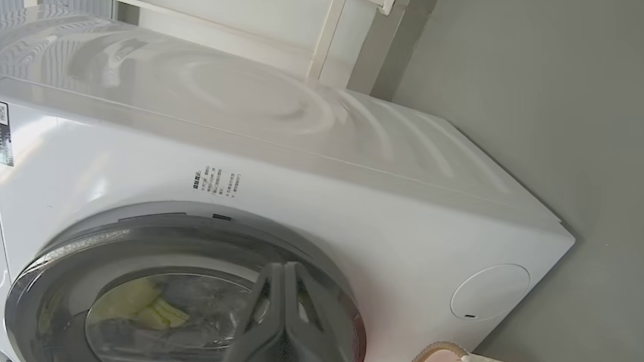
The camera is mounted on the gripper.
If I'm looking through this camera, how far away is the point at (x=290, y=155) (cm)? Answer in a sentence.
I'd say 38.3 cm.

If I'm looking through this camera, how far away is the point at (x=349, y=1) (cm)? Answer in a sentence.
I'd say 109.2 cm.

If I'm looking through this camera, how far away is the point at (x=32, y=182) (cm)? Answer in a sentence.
I'd say 33.0 cm.

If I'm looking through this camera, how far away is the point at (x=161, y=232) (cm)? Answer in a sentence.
I'd say 32.9 cm.

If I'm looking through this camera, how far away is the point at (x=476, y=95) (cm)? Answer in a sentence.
I'd say 75.5 cm.

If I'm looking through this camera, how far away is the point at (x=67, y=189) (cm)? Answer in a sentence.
I'd say 34.0 cm.

